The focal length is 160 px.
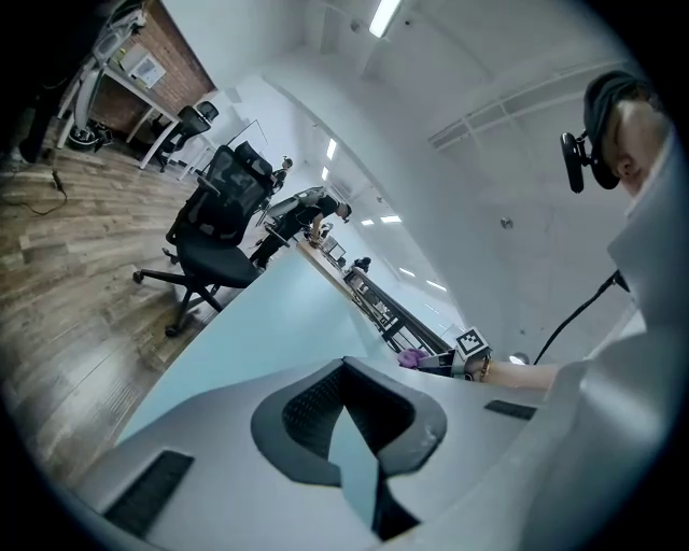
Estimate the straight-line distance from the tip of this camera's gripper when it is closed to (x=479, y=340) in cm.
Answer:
38.0

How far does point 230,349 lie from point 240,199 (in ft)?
4.054

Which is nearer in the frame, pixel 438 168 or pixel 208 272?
pixel 208 272

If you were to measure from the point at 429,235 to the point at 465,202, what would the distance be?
0.998 m

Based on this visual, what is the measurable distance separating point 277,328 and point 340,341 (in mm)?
238

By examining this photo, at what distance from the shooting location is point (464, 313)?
340.8 cm

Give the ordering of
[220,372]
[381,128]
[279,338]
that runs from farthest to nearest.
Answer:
1. [381,128]
2. [279,338]
3. [220,372]

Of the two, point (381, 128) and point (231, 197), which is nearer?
point (231, 197)

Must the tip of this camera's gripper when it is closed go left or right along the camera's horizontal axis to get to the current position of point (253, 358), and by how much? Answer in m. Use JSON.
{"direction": "left", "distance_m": 0.125}

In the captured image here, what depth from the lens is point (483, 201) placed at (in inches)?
91.65

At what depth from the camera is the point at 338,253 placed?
5.036 m

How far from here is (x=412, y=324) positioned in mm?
1040

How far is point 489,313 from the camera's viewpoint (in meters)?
3.368

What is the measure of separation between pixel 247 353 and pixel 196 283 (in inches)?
39.01

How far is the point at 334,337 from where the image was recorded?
0.442 meters

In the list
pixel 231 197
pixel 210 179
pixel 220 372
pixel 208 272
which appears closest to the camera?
pixel 220 372

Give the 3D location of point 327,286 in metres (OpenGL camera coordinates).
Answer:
(-0.101, -0.077, -0.914)

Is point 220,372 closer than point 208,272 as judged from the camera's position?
Yes

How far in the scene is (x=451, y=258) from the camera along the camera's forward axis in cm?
287.6

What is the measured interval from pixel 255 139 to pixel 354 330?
4905 millimetres

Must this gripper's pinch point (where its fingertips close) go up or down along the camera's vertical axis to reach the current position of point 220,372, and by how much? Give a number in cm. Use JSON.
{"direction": "down", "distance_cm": 4.8}

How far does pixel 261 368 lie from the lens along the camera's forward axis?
17.4cm

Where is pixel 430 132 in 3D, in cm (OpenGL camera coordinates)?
(142.2, 237.3, -203.5)

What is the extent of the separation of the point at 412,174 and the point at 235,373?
3047mm

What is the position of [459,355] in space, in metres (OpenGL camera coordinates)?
(0.271, -0.197, -0.317)

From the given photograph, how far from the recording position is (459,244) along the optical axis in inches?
109.11

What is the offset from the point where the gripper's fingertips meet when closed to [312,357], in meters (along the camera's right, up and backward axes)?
(-0.071, -0.109, -0.177)
